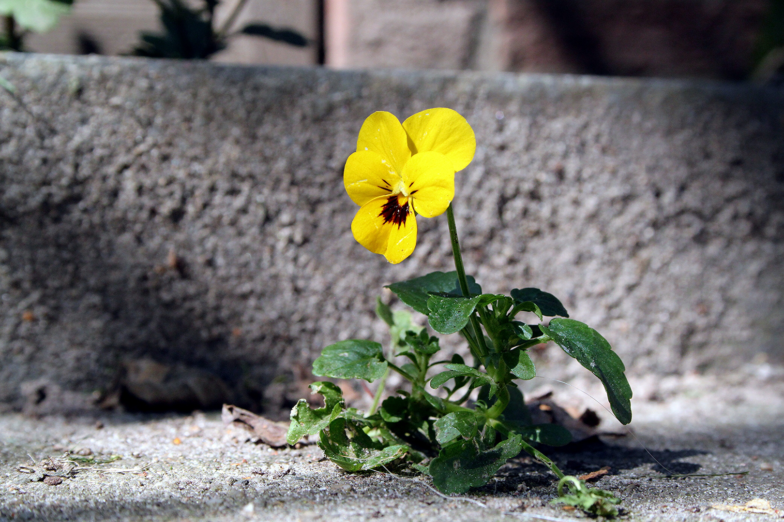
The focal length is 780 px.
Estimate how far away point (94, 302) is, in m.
0.309
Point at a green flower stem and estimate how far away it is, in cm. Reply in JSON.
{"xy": [463, 278], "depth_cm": 20.9}
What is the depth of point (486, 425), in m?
0.217
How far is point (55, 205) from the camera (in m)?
0.306
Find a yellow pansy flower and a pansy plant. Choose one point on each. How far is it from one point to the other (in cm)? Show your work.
Yellow pansy flower: pixel (404, 175), depth ~ 20.7 cm
Pansy plant: pixel (448, 305), depth ~ 19.9 cm
Difference across the image ~ 3.6 cm
Depth difference = 20.7 - 19.9 = 0.8 cm
Straight-line distance = sqrt(difference across the image**2 + depth difference**2) = sqrt(3.6**2 + 0.8**2) = 3.7 cm
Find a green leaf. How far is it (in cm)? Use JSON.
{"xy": [595, 361], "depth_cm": 20.2}
